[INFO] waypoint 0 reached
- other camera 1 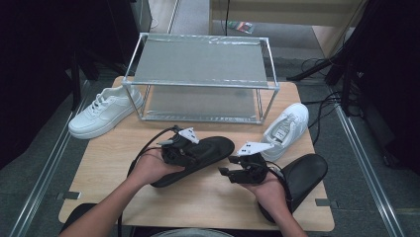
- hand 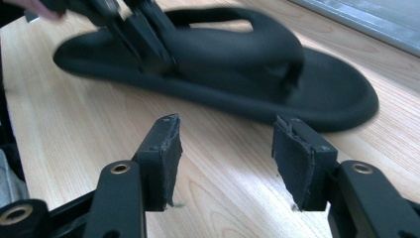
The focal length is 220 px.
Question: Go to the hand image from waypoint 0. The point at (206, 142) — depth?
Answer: Approx. 197 millimetres.

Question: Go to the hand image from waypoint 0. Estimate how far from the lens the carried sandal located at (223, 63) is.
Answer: Approx. 134 millimetres.

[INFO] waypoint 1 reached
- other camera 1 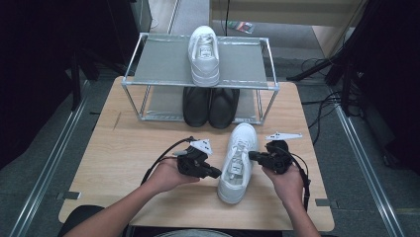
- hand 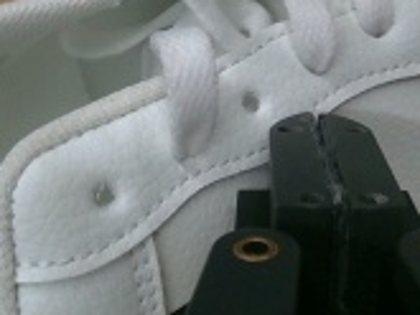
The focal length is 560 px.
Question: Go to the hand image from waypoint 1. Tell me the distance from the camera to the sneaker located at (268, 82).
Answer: Approx. 109 millimetres.

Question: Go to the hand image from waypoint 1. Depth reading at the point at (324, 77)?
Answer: Approx. 112 millimetres.

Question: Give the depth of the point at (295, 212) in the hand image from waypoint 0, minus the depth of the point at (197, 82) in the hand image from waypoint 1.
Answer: 58 millimetres.

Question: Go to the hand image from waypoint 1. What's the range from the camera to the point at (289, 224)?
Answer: Approx. 78 millimetres.

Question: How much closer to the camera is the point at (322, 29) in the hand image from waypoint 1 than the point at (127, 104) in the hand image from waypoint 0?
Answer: 130 millimetres.

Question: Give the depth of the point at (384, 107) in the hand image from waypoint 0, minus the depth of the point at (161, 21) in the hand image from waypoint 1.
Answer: 62 millimetres.

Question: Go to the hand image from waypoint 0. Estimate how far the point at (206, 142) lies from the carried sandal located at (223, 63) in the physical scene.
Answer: Approx. 85 millimetres.

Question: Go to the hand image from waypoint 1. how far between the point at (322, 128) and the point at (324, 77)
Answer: Approx. 13 millimetres.

